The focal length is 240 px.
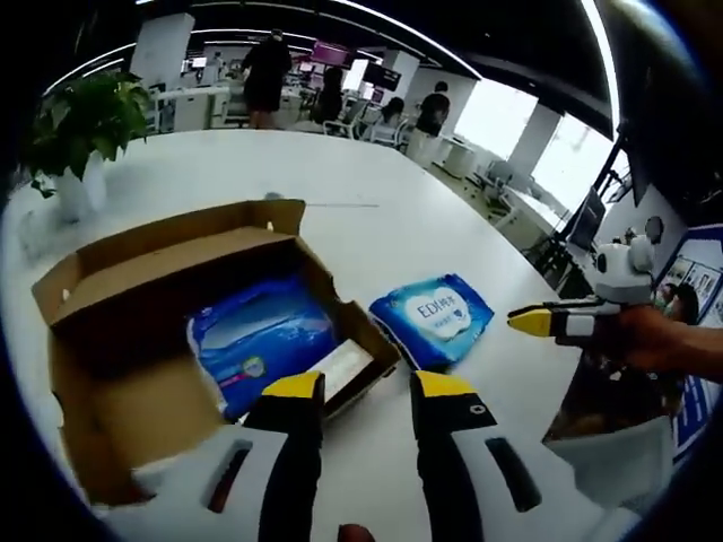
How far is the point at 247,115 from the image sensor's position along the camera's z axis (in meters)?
2.126

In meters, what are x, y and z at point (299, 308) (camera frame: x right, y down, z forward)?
(-0.064, 0.036, 0.207)

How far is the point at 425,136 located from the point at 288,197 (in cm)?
356.2

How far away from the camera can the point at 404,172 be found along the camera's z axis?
0.843 m

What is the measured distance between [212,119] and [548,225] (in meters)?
3.967

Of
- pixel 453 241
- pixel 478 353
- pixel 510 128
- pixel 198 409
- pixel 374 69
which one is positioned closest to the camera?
pixel 198 409

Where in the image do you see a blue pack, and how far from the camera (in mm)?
(262,344), 169 mm

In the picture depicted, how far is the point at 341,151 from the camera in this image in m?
0.788

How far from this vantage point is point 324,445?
17.3 cm

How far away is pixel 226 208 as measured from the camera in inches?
11.61

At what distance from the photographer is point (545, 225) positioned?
65.30 inches

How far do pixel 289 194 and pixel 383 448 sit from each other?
464mm

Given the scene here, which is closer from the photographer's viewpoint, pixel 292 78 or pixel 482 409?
pixel 482 409

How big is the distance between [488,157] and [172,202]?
5.325 meters

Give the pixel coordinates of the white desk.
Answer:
(226,169)

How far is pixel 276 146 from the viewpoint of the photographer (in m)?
0.655

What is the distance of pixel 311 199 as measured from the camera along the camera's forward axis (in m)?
0.469

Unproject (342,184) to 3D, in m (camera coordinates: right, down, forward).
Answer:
(-0.069, -0.213, 0.571)

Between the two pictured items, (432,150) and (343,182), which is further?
(432,150)
